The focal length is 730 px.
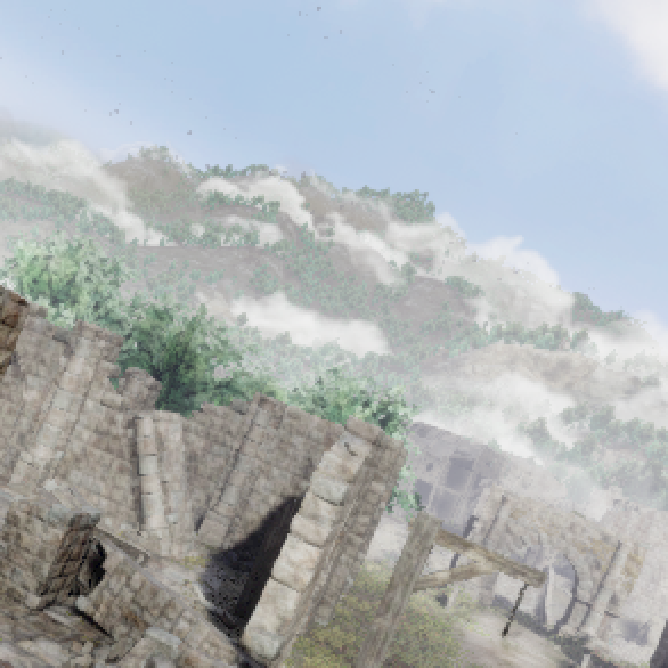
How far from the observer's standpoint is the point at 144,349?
33753 millimetres

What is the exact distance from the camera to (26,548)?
1286cm

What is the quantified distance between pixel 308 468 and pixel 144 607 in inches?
562

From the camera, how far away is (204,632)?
1266 centimetres

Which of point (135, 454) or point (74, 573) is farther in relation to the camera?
point (135, 454)

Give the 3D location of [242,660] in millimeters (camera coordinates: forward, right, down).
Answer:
(12354, -1634, 5862)

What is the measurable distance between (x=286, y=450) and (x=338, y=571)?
703cm

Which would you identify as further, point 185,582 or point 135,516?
point 135,516

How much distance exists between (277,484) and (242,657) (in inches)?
579

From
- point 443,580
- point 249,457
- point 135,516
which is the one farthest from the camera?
point 249,457

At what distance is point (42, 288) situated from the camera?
39.0 metres

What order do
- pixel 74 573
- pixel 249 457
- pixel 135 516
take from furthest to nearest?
pixel 249 457, pixel 135 516, pixel 74 573

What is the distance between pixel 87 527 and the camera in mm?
13784

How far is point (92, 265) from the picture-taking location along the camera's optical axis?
139 feet

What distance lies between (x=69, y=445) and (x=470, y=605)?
2199cm

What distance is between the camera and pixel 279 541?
60.4 ft

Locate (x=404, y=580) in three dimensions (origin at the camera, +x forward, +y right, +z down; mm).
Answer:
(8648, 791, 2951)

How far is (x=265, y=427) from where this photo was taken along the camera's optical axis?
27.3 meters

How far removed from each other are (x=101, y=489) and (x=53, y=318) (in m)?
14.6

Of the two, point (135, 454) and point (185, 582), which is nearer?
point (185, 582)

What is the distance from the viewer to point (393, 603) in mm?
8607

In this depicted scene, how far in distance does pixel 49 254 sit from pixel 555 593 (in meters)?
51.4

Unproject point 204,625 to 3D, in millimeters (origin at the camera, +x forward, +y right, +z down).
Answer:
(12720, -2405, 5420)
